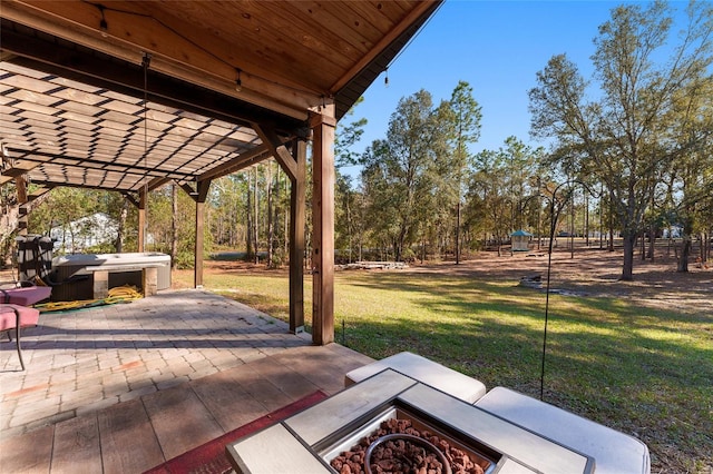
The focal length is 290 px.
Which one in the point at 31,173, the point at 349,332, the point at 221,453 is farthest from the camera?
the point at 31,173

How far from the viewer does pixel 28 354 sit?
2828 millimetres

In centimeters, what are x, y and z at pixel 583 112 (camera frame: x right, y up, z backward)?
(885, 485, -1123)

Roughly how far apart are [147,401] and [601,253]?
2677 cm

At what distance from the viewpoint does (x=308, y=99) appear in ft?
9.59

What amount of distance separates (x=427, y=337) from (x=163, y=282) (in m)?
5.60

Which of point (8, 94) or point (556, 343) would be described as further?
point (556, 343)

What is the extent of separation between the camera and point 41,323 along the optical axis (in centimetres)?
385

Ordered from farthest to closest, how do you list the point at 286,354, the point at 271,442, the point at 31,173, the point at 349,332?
the point at 31,173 → the point at 349,332 → the point at 286,354 → the point at 271,442

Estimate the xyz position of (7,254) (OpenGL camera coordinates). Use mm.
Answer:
(-11550, -571, -9516)

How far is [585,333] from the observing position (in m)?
4.76

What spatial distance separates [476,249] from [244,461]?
87.6 ft

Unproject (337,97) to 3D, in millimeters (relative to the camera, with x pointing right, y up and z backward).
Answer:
(-217, 1555, -3201)

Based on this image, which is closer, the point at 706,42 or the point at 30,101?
the point at 30,101

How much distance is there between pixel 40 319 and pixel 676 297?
1396cm

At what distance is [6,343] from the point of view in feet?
10.2

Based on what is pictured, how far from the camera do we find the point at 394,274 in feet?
44.7

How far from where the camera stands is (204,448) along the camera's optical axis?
1.56 m

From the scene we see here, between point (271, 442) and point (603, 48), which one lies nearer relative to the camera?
point (271, 442)

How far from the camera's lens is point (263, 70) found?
2582 millimetres

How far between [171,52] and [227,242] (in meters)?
34.4

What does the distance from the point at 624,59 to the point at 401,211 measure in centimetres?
1059

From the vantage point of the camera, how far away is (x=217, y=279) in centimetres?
945
